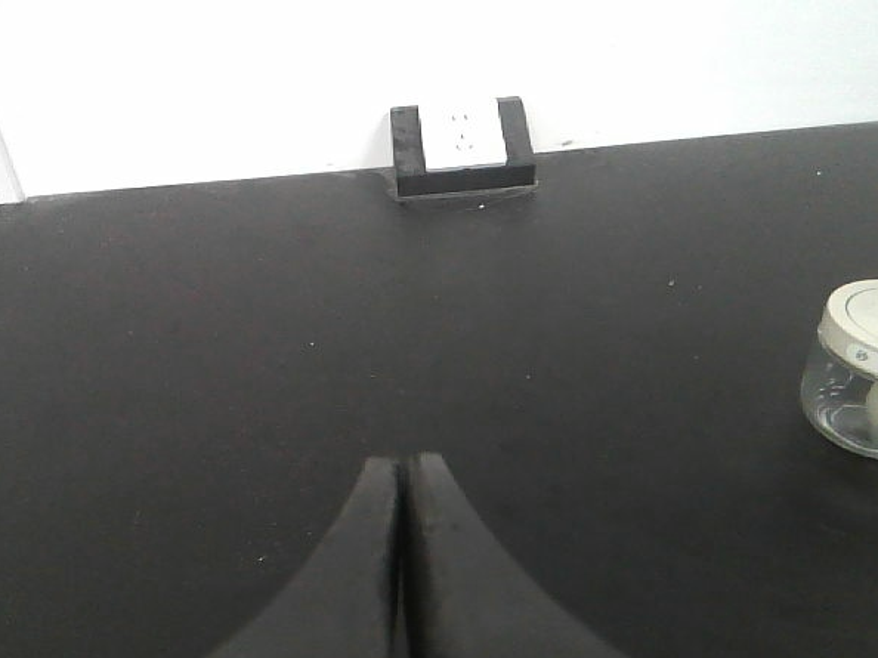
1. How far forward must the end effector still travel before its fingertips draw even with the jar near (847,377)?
~256 mm
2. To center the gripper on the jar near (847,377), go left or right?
right
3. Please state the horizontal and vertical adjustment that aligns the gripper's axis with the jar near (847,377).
right 247 mm, down 103 mm
